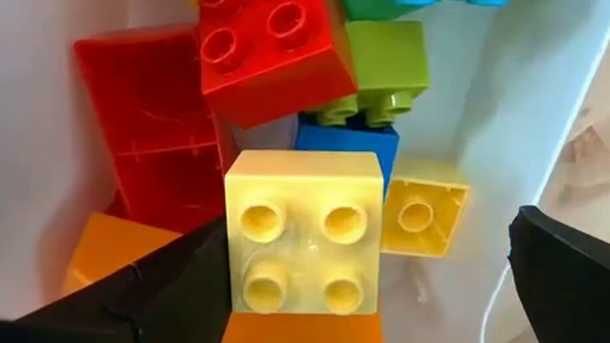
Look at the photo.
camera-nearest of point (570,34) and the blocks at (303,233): the blocks at (303,233)
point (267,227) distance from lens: 3.5 inches
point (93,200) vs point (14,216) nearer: point (14,216)
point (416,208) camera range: 6.1 inches
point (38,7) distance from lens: 3.8 inches
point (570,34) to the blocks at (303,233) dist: 3.5 inches
